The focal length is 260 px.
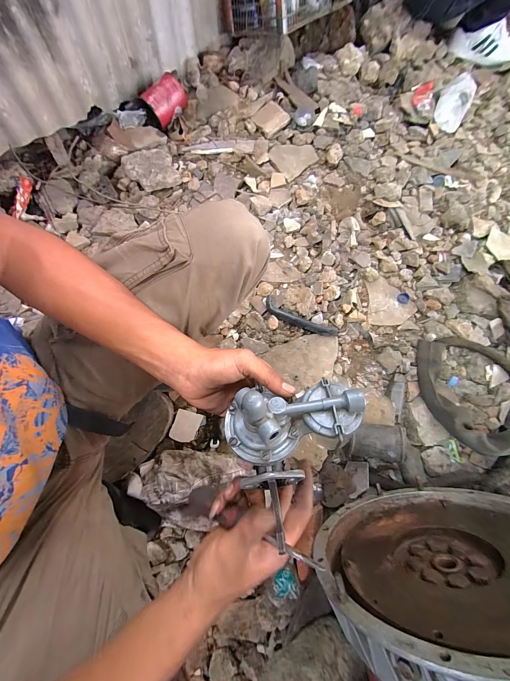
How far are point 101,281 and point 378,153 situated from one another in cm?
92.0

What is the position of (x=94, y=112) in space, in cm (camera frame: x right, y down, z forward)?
(-45.4, -64.5, 74.2)

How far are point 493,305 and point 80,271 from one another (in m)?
0.88

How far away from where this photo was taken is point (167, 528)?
1.881ft

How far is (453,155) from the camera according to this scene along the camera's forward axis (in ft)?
2.64

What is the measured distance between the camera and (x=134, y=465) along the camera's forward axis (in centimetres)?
55.1

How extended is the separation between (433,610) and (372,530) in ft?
0.52

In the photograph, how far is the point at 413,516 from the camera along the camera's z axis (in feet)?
1.53

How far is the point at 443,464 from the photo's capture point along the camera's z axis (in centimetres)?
59.3

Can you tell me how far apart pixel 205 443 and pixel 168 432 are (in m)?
0.09

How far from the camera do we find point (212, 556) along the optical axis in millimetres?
223

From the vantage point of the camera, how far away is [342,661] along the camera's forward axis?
16.22 inches

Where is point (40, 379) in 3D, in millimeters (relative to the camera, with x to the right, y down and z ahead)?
(-229, 41, 280)

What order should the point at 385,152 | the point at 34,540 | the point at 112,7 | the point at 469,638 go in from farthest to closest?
1. the point at 385,152
2. the point at 112,7
3. the point at 34,540
4. the point at 469,638

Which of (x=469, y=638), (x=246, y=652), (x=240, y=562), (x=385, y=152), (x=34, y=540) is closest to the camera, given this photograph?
(x=240, y=562)

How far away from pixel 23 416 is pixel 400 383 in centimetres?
72.2

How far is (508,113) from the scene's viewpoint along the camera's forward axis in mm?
849

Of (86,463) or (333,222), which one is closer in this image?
(86,463)

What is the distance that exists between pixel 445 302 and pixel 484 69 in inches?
35.58

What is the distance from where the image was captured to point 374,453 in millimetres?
568

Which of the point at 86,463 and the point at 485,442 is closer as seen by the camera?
the point at 86,463

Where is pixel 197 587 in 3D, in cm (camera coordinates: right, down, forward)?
(-5.0, 21.3, 22.7)

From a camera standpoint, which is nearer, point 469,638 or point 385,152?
point 469,638
